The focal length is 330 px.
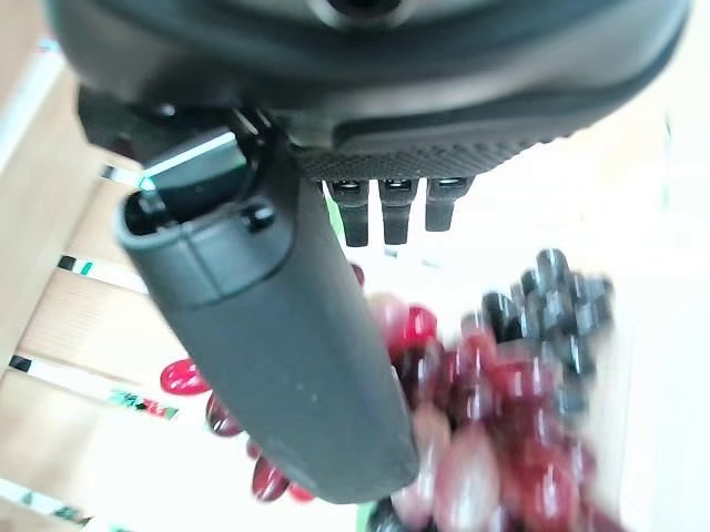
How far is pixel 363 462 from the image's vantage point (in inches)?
3.30

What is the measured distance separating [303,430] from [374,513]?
7.5 cm

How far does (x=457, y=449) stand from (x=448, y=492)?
0.013 metres

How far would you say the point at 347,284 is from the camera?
70 mm

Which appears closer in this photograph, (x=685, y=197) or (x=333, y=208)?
(x=333, y=208)

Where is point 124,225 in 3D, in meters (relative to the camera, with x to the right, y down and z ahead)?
(-0.035, -0.008, 0.052)

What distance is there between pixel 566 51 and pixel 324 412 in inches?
2.84

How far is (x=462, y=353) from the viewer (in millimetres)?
137

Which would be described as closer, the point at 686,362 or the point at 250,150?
the point at 250,150

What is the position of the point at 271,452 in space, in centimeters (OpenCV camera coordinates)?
(-1.8, 4.0, 7.6)

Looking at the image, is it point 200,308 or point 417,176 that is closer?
point 200,308

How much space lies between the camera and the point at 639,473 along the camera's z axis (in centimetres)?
17.2

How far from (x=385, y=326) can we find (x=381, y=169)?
7.9 centimetres

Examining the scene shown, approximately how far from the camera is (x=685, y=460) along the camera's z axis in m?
0.158

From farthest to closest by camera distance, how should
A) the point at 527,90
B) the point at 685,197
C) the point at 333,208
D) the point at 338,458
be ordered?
the point at 685,197, the point at 333,208, the point at 338,458, the point at 527,90

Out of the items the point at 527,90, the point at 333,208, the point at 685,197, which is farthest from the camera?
the point at 685,197

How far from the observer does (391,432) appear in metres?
0.086

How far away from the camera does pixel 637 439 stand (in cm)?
17.7

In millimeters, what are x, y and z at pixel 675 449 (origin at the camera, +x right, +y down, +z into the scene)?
(160, 85, 163)

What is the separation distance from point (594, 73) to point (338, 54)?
0.112 feet

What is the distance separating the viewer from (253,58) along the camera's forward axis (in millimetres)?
41

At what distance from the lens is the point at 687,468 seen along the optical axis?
0.512ft

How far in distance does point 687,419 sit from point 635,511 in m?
0.054
